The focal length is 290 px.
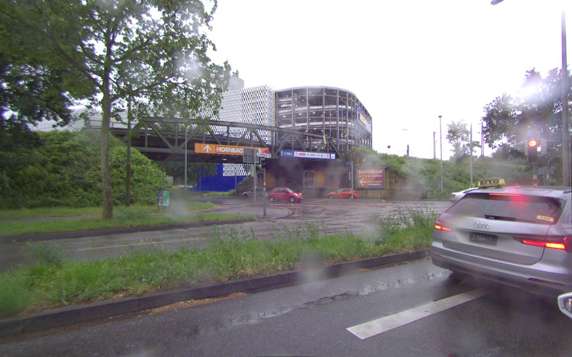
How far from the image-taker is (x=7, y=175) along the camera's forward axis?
19845mm

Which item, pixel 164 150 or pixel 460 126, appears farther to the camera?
pixel 460 126

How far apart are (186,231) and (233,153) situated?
75.9 feet

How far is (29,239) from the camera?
8.89 metres

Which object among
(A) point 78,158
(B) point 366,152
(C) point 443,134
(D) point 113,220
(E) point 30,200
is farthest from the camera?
(C) point 443,134

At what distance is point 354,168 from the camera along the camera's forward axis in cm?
4123

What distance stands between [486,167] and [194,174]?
61.9m

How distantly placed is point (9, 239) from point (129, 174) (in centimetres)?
1493

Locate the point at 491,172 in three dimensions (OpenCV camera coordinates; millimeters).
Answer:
(37484, -1492, 54017)

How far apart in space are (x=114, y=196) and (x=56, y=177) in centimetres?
396

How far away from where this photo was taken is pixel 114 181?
21820 mm

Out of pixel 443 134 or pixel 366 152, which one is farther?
pixel 443 134

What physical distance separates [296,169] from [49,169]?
30274mm

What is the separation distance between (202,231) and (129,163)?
14.8 metres

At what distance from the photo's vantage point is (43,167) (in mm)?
21366

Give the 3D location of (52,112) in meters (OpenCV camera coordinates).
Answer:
(-13.54, -3.76, 16.88)

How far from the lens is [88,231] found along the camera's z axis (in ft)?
32.1

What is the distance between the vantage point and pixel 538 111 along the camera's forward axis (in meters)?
48.7

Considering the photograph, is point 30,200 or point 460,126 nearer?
point 30,200

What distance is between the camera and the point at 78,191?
19503mm

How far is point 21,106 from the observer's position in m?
14.2

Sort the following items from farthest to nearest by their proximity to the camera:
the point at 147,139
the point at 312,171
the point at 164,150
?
the point at 312,171
the point at 164,150
the point at 147,139

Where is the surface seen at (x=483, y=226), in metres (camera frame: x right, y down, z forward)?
(2.55, 0.58, 3.82)
